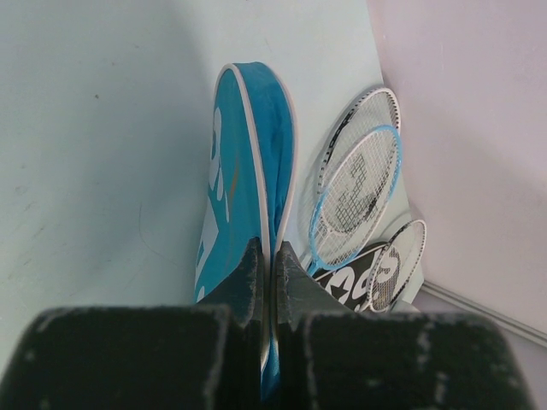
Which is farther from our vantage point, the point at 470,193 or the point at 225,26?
the point at 470,193

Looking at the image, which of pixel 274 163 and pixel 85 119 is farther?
pixel 85 119

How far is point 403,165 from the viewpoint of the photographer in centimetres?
64.9

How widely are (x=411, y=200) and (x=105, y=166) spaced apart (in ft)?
2.084

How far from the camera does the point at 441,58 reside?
1.422ft

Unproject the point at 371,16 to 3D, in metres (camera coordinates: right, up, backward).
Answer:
(0.126, 0.254, -0.439)

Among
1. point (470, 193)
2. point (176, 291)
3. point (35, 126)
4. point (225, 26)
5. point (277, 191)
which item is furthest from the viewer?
point (470, 193)

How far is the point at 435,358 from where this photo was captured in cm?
3.2

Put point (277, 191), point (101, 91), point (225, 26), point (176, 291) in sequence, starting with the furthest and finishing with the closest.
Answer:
point (176, 291)
point (225, 26)
point (101, 91)
point (277, 191)

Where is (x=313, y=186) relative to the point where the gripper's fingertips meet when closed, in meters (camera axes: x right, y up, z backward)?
(0.052, 0.046, -0.308)

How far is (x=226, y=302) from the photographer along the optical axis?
81 mm

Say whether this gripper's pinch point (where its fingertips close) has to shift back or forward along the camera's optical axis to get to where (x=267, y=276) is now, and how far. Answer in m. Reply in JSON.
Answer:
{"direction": "back", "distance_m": 0.042}

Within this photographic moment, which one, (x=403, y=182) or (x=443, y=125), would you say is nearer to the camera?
(x=443, y=125)

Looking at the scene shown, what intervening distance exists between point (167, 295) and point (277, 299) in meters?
0.286

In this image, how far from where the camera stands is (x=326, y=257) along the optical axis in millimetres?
508

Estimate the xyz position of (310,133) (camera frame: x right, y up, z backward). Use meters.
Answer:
(0.043, 0.093, -0.422)

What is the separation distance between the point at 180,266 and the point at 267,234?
0.235m

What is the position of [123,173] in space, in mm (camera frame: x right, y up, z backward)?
(-124, 27, -269)

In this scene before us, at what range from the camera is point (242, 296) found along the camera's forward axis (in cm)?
8.5

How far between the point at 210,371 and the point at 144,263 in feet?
0.990

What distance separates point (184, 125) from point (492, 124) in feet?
1.387

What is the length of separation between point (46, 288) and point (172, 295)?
0.381 ft

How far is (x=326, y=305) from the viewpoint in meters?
0.079

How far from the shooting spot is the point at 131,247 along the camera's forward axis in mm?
294

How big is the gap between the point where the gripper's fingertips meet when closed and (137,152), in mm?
177

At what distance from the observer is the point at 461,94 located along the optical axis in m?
0.457

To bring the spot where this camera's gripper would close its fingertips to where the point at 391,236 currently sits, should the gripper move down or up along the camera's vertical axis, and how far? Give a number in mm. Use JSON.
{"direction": "down", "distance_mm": 44}
